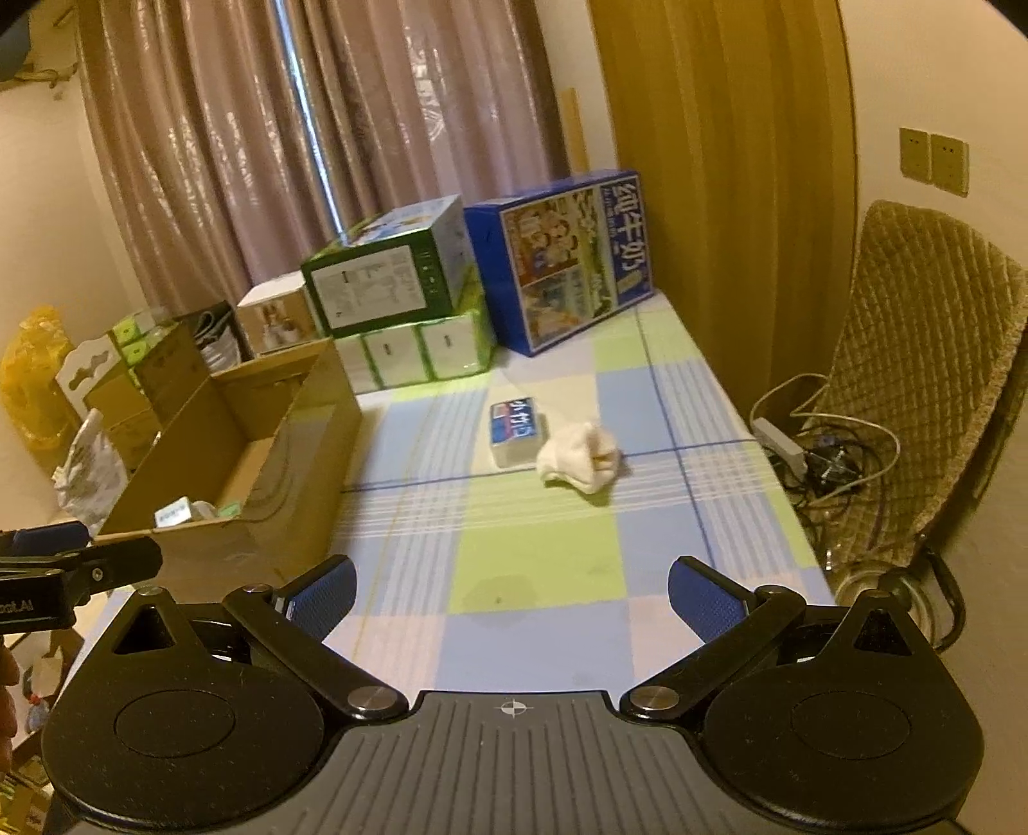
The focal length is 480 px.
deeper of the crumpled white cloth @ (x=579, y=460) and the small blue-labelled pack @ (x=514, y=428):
small blue-labelled pack
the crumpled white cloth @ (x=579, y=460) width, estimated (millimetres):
80
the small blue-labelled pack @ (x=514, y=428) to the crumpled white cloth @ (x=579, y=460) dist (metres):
0.106
